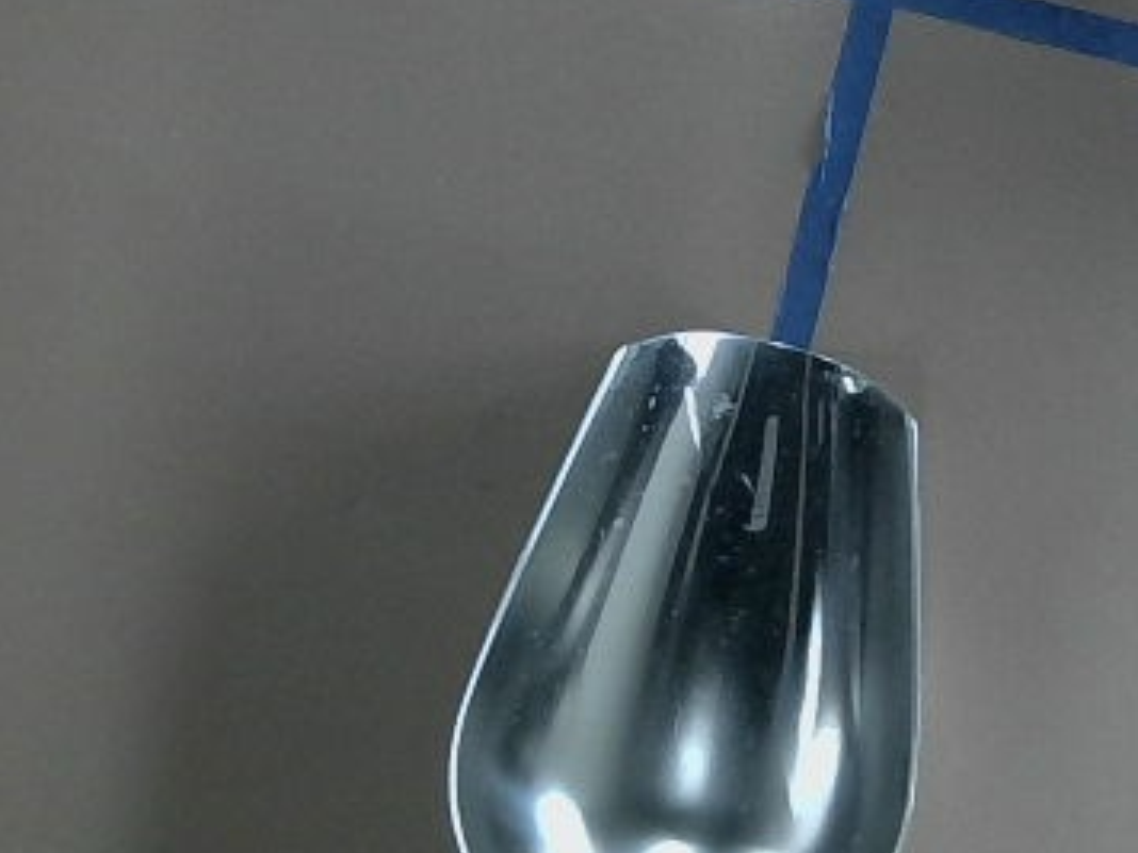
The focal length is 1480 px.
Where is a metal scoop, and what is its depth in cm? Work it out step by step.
Position in the image: (685, 730)
Edge pixels: (452, 809), (906, 809)
Span in the image = 906 - 452 = 454 px
Physical span ≈ 9.7 cm
Depth = focal length * physical span / span in the image = 1480 * 9.7 / 454 = 31.6 cm
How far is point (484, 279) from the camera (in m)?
0.349
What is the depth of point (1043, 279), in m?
0.352
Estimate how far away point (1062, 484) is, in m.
0.352
